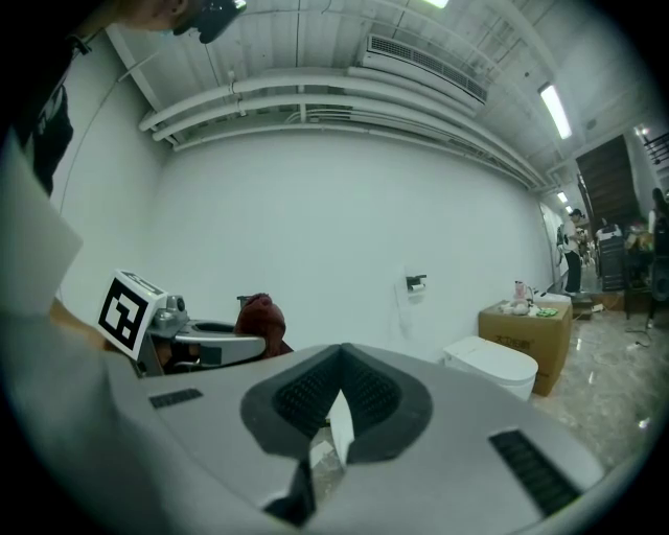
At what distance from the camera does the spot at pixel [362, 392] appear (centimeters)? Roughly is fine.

8 centimeters.

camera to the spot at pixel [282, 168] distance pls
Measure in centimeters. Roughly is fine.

110 centimeters.

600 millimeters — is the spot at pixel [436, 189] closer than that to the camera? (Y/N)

N.

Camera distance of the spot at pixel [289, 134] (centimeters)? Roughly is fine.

114 centimeters.

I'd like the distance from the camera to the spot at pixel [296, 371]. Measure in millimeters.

70 millimeters.

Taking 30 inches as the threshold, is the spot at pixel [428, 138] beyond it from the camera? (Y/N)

Y.

